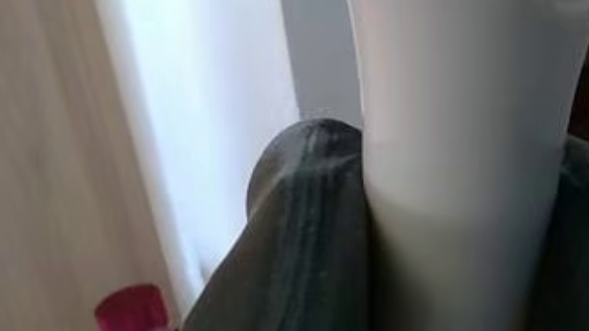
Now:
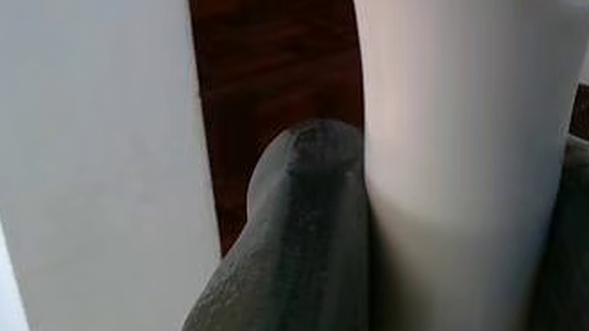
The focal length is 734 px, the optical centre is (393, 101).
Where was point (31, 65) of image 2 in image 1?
out of view
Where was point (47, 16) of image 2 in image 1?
out of view
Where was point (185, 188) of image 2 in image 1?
hidden
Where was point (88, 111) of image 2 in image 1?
out of view
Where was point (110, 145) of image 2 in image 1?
[351, 23]
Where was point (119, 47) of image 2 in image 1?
out of view
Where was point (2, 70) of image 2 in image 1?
out of view
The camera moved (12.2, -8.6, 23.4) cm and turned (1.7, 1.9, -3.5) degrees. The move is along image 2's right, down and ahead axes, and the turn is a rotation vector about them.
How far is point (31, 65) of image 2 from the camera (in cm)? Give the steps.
Match in image 1: out of view, so can't triangulate
Estimated depth: about 42.1 cm
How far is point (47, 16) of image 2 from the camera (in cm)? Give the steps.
Match in image 1: out of view, so can't triangulate
Estimated depth: about 41.9 cm
